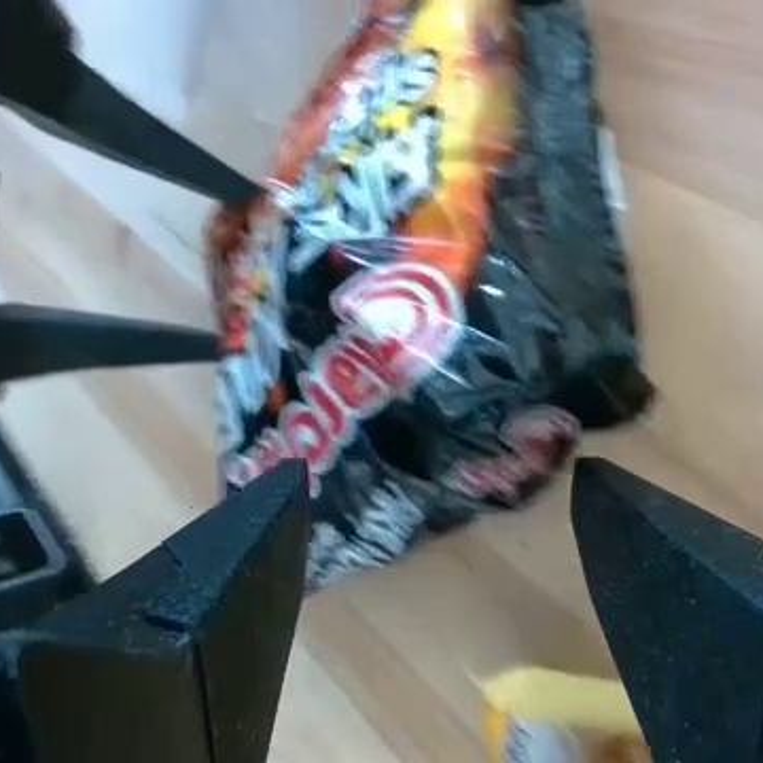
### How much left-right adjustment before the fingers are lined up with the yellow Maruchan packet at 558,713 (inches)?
0.9in to the right to line up with the yellow Maruchan packet at 558,713.

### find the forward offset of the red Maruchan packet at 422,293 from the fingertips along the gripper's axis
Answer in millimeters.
About 34mm.

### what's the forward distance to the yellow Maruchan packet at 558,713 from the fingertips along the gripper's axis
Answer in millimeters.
Approximately 9mm.

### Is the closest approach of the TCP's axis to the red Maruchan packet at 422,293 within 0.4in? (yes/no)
No

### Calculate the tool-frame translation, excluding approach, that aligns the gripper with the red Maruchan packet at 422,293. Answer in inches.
To center the red Maruchan packet at 422,293 on the tool axis, the gripper moves 0.1in to the left and 1.0in up.

